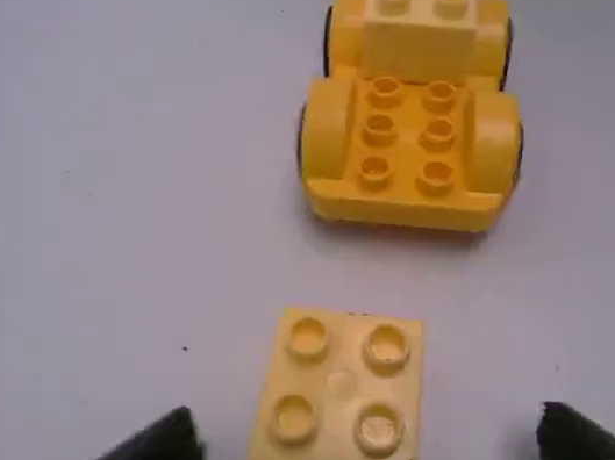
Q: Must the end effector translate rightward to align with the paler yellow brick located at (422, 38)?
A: yes
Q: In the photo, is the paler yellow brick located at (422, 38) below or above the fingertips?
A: Above.
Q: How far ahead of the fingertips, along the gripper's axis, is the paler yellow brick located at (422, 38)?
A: About 7.4 cm.
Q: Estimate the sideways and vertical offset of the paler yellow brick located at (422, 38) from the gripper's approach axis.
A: Right 1.5 cm and up 7.4 cm.
